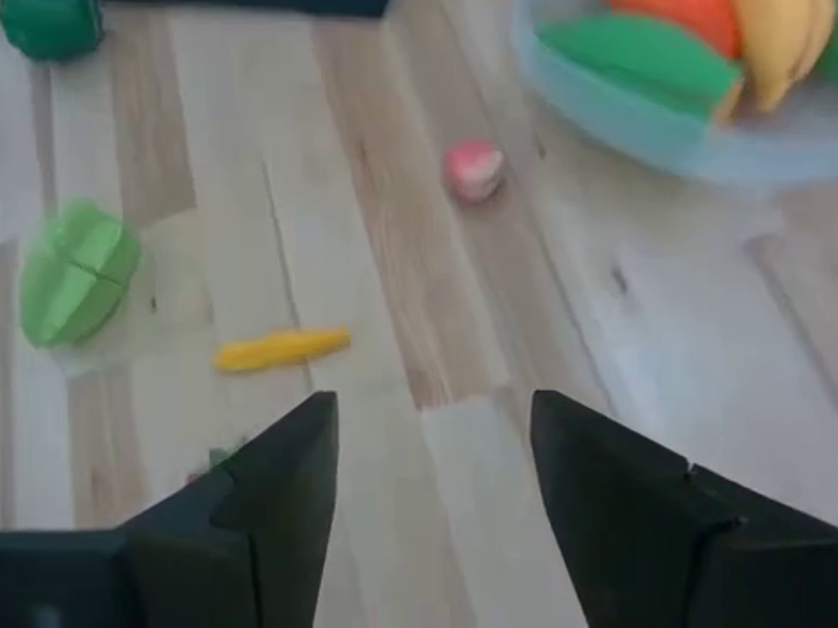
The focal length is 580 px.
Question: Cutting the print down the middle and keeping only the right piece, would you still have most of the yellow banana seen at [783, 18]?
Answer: Yes.

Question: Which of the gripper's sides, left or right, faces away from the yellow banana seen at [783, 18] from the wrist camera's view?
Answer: Left.

